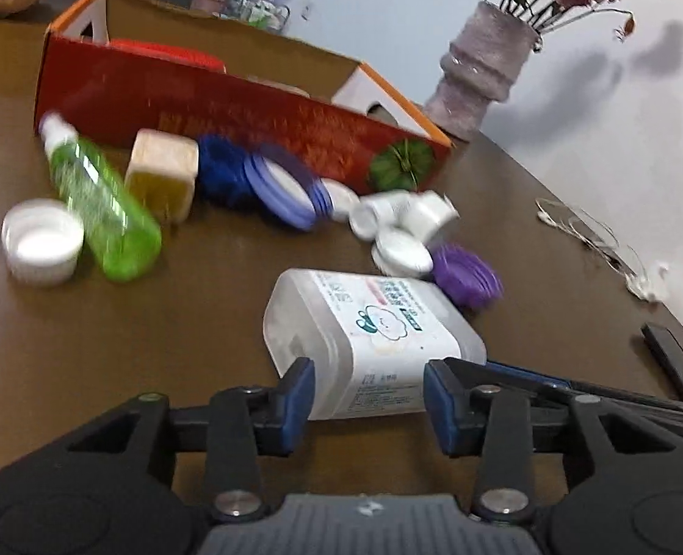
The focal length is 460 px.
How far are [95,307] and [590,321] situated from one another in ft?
1.382

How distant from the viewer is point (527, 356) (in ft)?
1.000

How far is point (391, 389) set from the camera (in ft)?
0.530

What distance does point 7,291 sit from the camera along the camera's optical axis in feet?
0.526

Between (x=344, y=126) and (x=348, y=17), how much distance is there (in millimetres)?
1462

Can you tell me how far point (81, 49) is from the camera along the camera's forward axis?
0.217 metres

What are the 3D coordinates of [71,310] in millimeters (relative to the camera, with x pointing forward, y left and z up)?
(172, 117, -16)

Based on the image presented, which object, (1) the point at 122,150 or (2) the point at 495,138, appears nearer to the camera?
(1) the point at 122,150

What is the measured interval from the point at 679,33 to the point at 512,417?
0.863 metres

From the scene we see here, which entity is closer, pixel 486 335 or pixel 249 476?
pixel 249 476

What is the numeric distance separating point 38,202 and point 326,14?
177.1cm

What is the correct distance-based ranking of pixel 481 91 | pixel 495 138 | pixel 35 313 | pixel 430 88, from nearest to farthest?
pixel 35 313 < pixel 481 91 < pixel 495 138 < pixel 430 88

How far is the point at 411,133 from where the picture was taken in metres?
0.344

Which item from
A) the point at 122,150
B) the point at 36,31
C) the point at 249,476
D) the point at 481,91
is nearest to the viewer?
the point at 249,476

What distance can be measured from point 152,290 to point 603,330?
40.9 cm

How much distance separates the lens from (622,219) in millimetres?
683

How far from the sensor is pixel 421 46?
1.176m

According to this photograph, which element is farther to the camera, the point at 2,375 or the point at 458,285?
the point at 458,285

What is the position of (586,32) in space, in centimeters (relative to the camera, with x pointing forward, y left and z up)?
(72.1, -48.6, 49.1)

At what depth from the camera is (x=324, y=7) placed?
1.660 m

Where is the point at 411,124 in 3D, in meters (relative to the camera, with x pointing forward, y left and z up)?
(0.422, -0.067, 0.148)

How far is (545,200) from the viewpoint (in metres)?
0.716

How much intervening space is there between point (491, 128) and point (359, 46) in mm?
723
